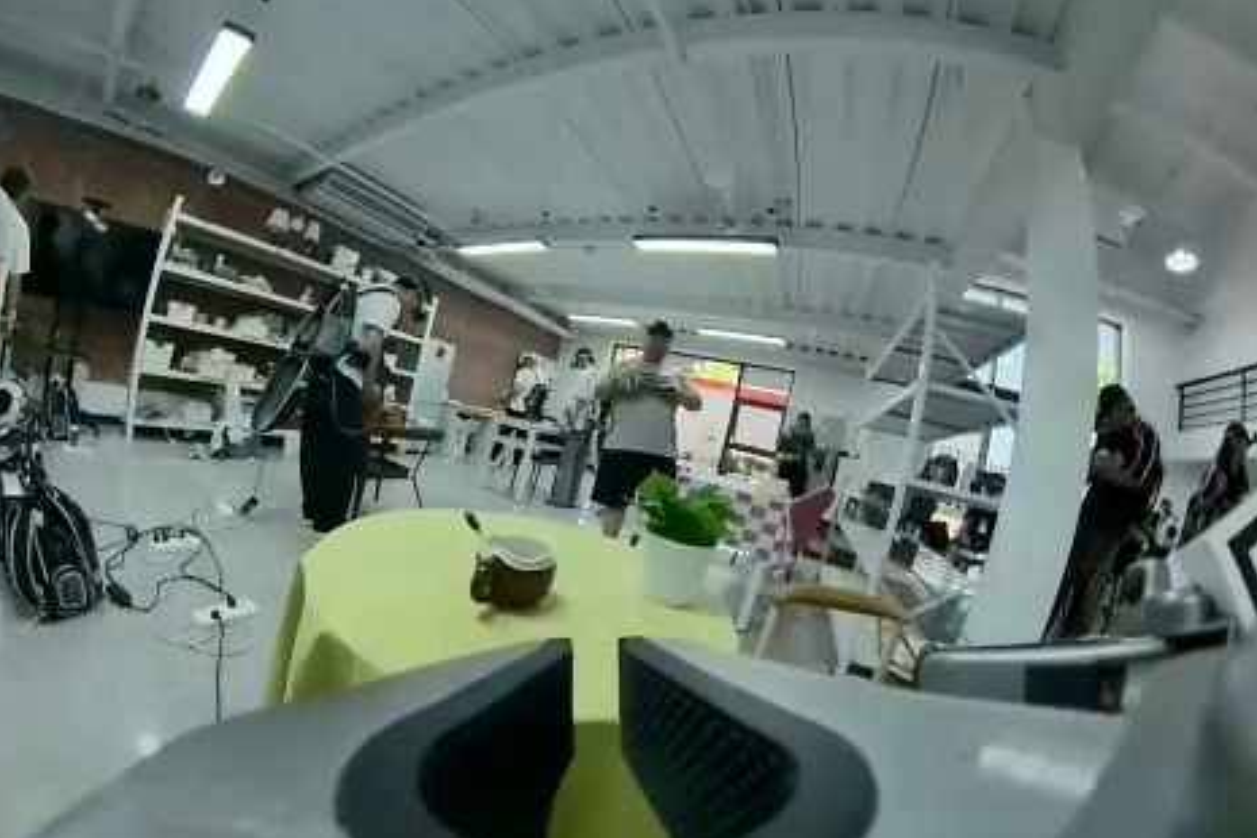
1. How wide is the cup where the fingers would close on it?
8.8 cm
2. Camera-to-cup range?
43.1 cm
